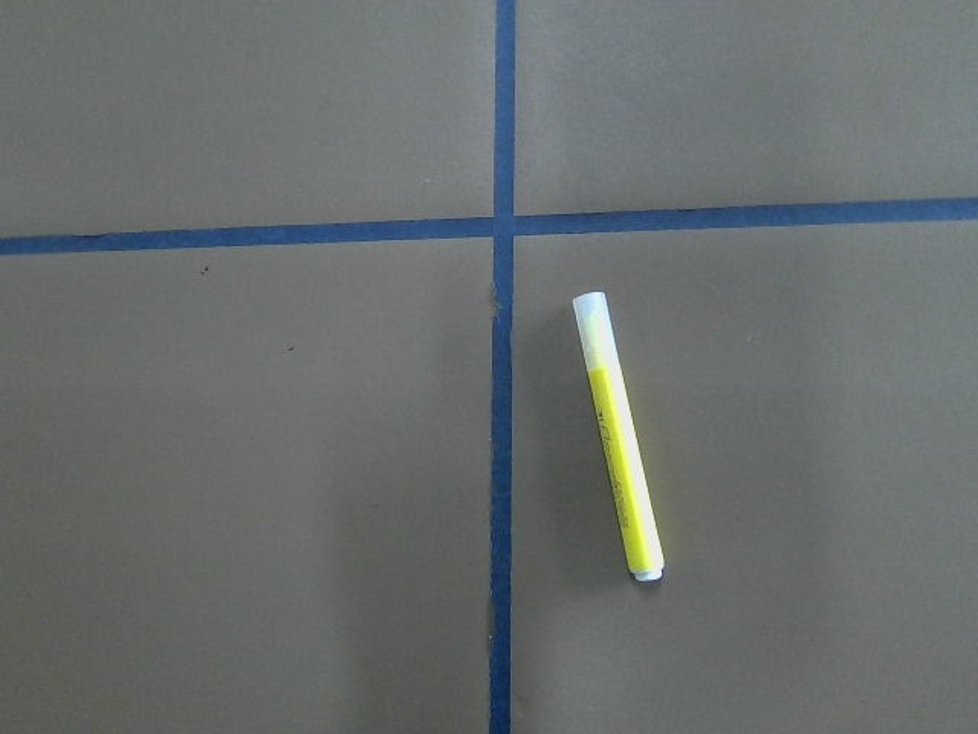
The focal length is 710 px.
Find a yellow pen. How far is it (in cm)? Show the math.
Pixel: (636, 520)
Opposite edges: (586, 293), (650, 580)
Size in pixels = √((650 - 586)² + (580 - 293)²) = 294 px
Physical size ≈ 13.3 cm
Distance = focal length × physical size / size in pixels = 710 × 13.3 / 294 = 32.1 cm
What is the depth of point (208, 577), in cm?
35.7
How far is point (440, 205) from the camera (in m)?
0.360
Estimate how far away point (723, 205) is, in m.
0.339
